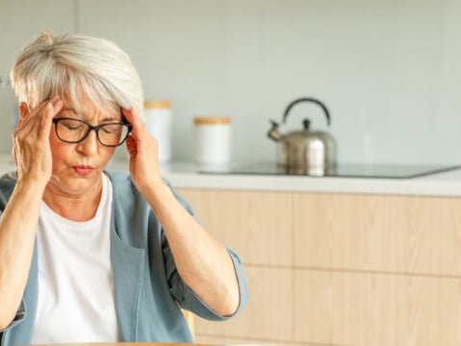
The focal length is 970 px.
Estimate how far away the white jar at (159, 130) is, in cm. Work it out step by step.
Edges: (160, 100), (160, 162)
Actual span ≈ 21.9 cm
Span in the image = 162 - 100 = 62 px
Distance from the camera = focal length × actual span / span in the image = 970 × 21.9 / 62 = 342.6 cm
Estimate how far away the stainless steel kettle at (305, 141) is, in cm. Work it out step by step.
Edges: (303, 97), (303, 175)
Actual span ≈ 25.1 cm
Span in the image = 175 - 97 = 78 px
Distance from the camera = focal length × actual span / span in the image = 970 × 25.1 / 78 = 312.1 cm
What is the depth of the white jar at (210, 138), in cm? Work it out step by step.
Edges: (213, 116), (213, 167)
Actual span ≈ 17.5 cm
Span in the image = 167 - 116 = 51 px
Distance from the camera = focal length × actual span / span in the image = 970 × 17.5 / 51 = 332.8 cm
